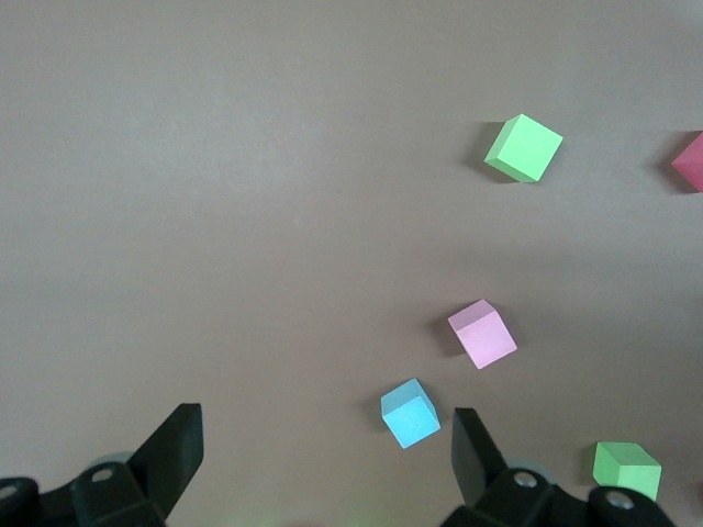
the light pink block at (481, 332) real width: 59 millimeters
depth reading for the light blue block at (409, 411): 588 millimeters
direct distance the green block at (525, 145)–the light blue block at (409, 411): 380 millimeters
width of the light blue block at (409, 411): 67 millimeters
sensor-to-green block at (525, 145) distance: 522 millimeters
